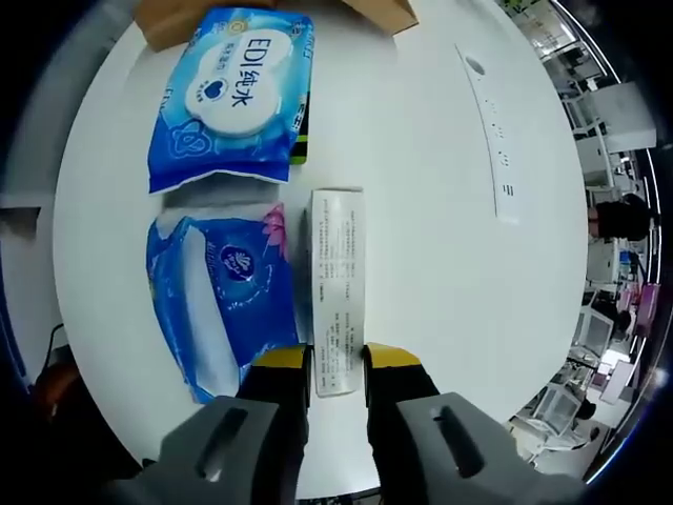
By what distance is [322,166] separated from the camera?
0.539 feet

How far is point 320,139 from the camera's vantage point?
0.535 feet

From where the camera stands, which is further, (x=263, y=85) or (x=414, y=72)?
(x=414, y=72)

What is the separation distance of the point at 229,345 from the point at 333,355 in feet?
0.18

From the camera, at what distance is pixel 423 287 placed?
188mm

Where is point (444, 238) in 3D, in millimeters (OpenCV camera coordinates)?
(101, -10, 191)

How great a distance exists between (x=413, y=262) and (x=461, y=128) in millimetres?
164

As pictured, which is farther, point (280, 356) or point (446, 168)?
point (446, 168)

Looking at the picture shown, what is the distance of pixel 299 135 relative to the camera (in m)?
0.15

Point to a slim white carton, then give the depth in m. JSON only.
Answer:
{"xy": [337, 289], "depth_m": 0.110}

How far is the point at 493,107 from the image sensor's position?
0.21 meters

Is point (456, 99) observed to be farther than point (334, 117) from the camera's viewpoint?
Yes

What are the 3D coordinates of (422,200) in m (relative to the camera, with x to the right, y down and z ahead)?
(0.076, -0.043, 0.185)

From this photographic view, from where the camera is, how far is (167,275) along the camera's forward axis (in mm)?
93

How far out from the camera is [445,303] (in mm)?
195

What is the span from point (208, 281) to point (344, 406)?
6.90 inches

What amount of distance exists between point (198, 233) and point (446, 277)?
20.4 cm

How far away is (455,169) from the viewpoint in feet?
0.63
